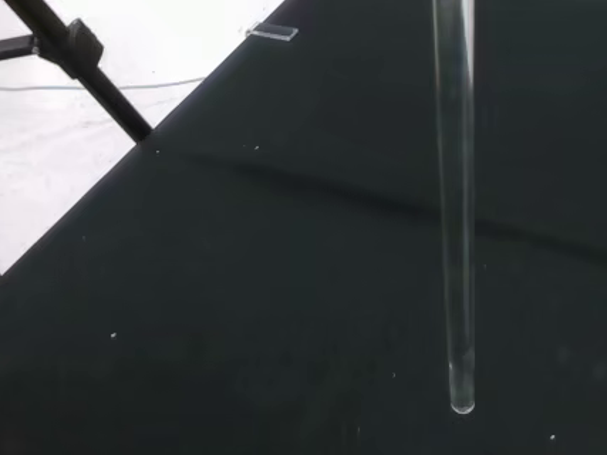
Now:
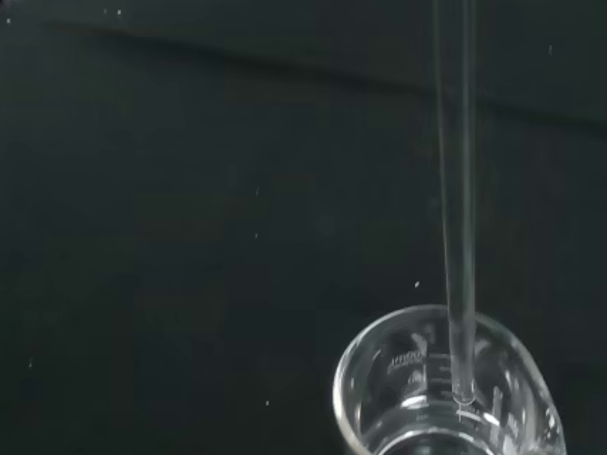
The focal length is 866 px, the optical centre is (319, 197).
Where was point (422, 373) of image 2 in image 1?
out of view
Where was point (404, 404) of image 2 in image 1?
out of view
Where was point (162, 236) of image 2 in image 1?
[309, 370]
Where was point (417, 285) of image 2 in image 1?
[556, 434]
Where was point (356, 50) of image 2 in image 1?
[481, 193]
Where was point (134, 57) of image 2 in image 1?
[273, 191]
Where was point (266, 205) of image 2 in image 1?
[405, 344]
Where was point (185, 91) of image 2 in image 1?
[322, 227]
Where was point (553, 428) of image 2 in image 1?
out of view
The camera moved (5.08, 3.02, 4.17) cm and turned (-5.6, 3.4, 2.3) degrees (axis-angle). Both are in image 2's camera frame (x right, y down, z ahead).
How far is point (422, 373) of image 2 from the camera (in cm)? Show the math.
Match in image 1: out of view, so can't triangulate
Depth by eye ≈ 32.3 cm
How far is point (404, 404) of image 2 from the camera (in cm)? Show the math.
Match in image 1: out of view, so can't triangulate
Depth by eye ≈ 33.6 cm
